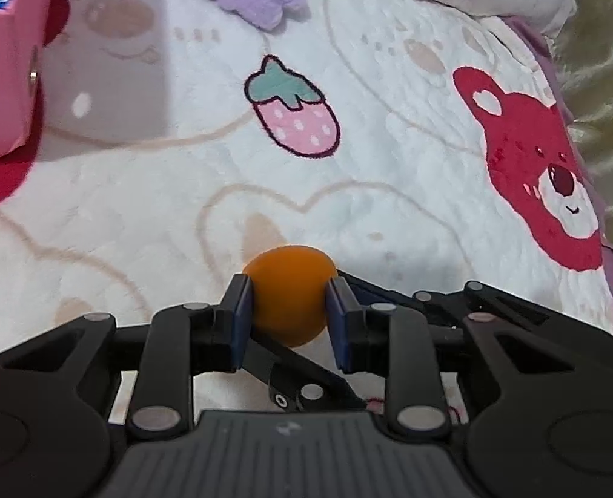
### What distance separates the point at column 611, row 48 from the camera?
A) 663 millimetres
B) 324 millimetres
A

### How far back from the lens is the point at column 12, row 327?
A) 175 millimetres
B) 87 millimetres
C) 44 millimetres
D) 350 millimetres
A

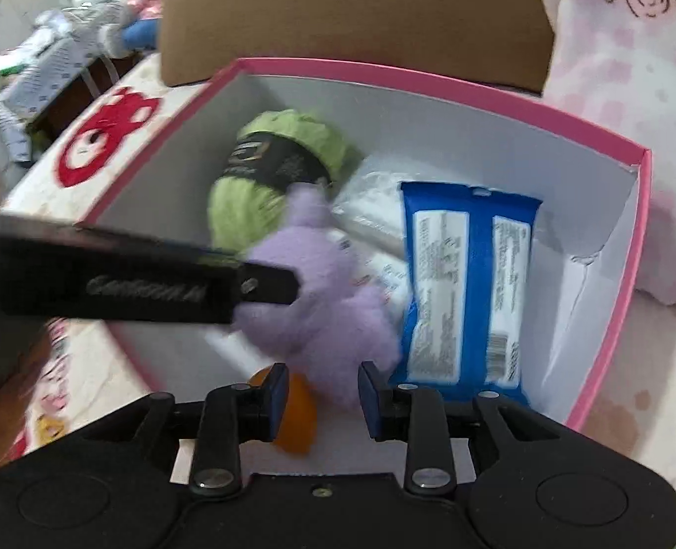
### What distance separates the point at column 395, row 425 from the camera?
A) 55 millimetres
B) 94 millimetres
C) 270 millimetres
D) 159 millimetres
B

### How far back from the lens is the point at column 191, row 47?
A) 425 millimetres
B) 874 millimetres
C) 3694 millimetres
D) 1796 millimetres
A

